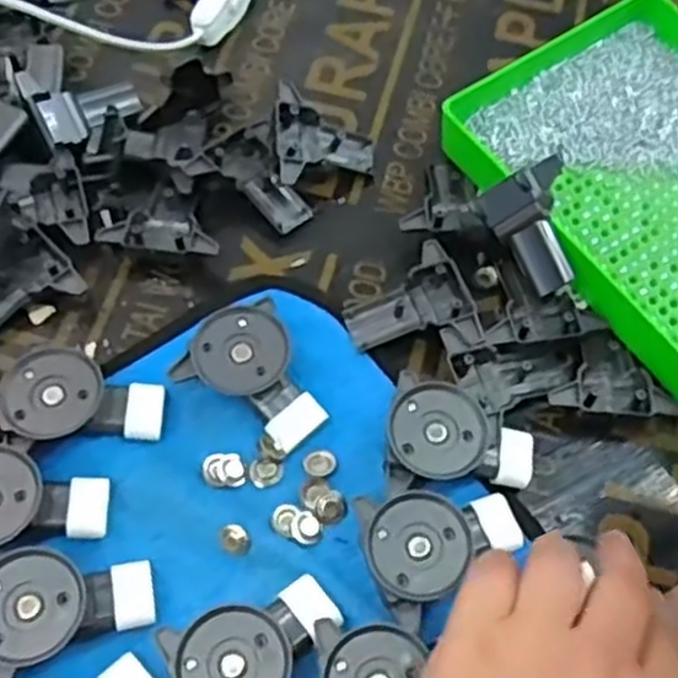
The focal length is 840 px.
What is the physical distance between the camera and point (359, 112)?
47.5 centimetres

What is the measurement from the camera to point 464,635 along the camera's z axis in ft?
0.90

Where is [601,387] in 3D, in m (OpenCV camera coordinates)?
(0.122, 0.023, 0.389)

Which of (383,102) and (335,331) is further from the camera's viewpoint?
(383,102)

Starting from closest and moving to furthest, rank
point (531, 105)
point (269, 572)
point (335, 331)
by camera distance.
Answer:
1. point (269, 572)
2. point (335, 331)
3. point (531, 105)

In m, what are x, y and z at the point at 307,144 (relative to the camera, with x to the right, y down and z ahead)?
(-0.016, -0.101, 0.441)

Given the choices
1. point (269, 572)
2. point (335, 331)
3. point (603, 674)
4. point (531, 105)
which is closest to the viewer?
point (603, 674)

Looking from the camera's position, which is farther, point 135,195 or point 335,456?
point 135,195

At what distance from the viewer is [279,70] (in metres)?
0.49

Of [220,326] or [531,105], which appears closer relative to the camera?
[220,326]

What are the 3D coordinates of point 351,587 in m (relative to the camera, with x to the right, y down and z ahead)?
(0.005, 0.103, 0.347)

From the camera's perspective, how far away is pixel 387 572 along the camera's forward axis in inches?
12.96

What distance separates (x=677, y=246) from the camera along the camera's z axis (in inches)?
16.47

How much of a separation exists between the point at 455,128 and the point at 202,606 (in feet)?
0.84

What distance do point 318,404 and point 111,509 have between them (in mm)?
100

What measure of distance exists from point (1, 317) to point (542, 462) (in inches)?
10.27

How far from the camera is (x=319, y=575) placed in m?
0.35

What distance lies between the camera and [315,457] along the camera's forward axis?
0.37m

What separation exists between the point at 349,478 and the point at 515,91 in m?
0.23

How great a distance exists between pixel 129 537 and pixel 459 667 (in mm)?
159

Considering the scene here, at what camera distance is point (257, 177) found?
43.6 cm

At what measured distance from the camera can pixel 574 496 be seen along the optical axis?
373mm

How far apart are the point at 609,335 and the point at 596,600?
0.15 m
